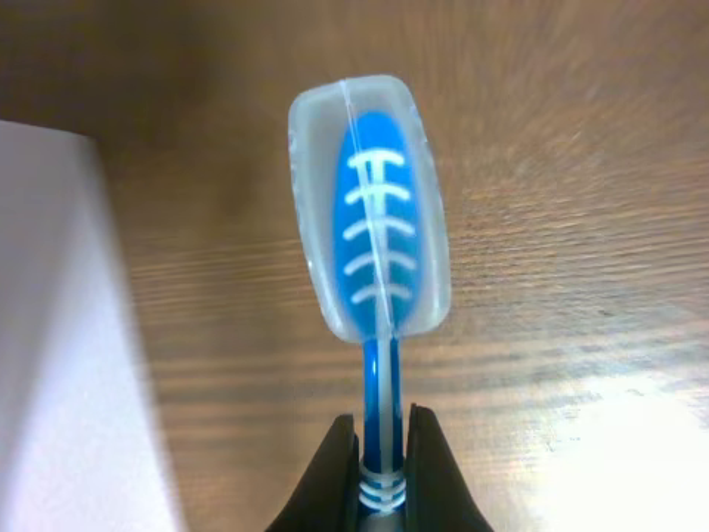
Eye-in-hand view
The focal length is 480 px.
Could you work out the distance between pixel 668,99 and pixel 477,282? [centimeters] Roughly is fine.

9 cm.

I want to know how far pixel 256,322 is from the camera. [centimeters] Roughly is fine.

18 cm.

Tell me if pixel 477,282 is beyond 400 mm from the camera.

No.

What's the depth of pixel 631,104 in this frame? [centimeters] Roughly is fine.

16 cm.

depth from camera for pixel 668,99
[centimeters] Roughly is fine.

16 cm.

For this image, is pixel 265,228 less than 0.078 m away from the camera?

No.

